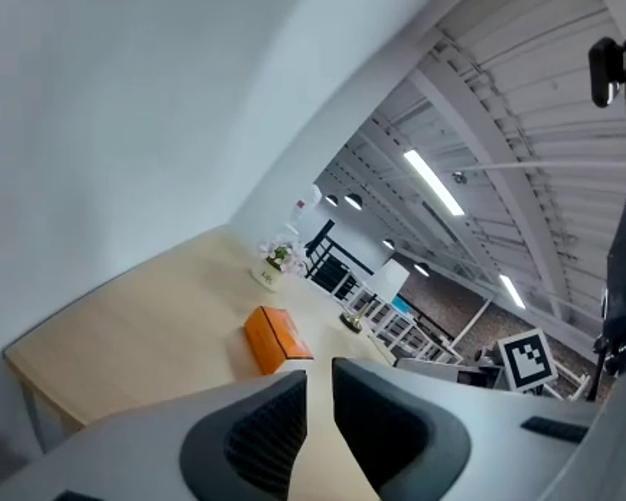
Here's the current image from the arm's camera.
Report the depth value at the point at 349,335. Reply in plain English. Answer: About 0.9 meters from the camera.
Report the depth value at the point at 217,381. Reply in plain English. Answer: About 0.3 meters from the camera.
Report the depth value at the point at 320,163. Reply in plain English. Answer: About 1.4 meters from the camera.
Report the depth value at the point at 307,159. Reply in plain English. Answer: About 1.3 meters from the camera.
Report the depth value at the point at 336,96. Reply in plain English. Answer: About 1.2 meters from the camera.
